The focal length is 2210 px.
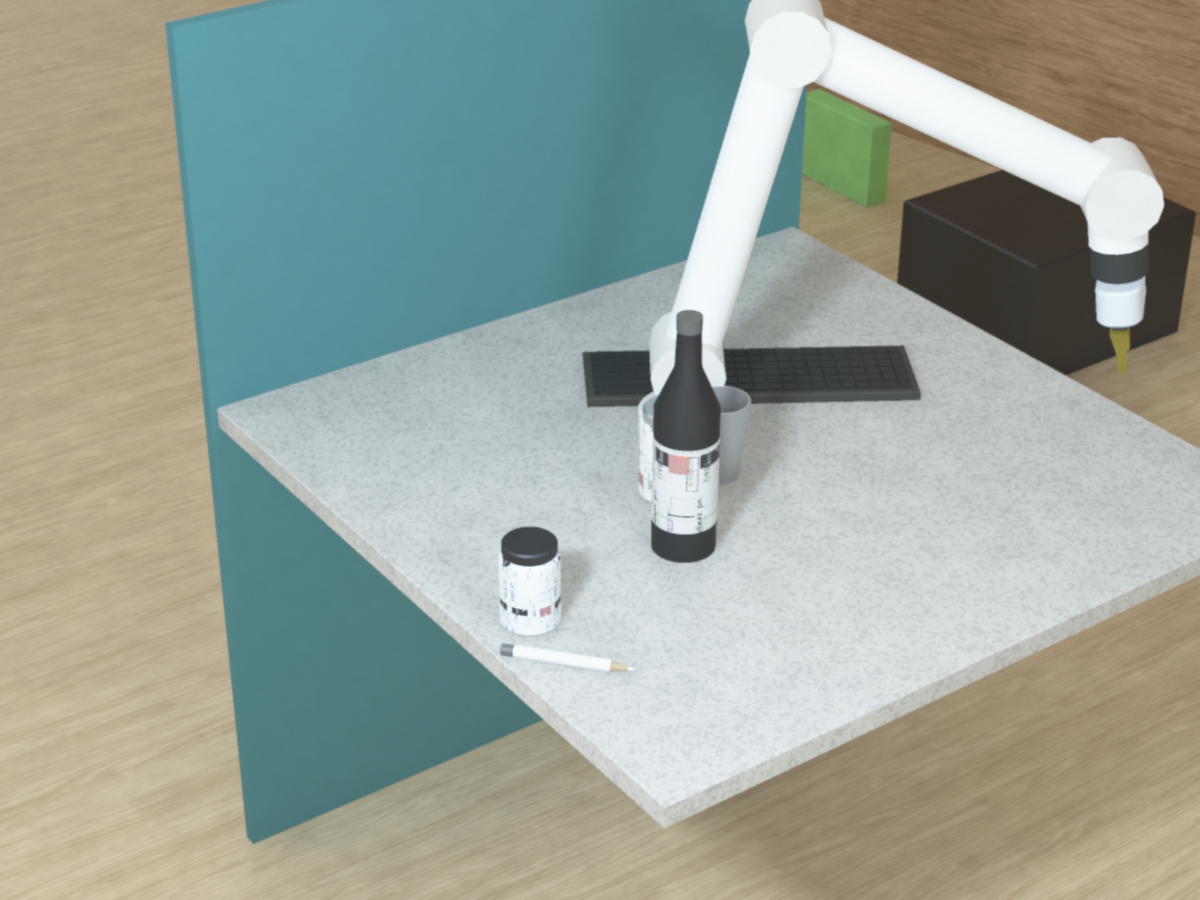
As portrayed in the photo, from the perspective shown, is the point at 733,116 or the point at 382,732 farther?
the point at 382,732

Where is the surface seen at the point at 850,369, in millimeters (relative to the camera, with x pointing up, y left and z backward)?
(106, -331, -2919)

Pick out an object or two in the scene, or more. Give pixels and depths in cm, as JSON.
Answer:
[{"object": "jar", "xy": [530, 581], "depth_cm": 237.9}, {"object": "marker", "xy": [561, 658], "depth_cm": 237.0}]

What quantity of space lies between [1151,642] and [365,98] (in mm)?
1677

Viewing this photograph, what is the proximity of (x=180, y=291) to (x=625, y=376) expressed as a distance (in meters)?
2.090

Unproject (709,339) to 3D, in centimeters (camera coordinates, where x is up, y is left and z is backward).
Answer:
(13.5, -13.4, -270.3)

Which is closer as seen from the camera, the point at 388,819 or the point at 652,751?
the point at 652,751

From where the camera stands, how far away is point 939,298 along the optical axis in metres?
4.498

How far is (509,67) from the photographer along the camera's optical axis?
289.3 centimetres

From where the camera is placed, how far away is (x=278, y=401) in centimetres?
286.7

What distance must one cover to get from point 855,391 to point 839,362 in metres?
0.074

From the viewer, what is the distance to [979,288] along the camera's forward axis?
438.9cm

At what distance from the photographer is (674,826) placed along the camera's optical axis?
10.690ft

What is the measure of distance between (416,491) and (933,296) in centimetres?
207.5

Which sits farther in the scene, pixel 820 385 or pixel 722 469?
pixel 820 385

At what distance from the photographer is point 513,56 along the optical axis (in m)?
2.889

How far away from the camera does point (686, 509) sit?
2.510 m

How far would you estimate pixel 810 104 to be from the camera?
5185mm
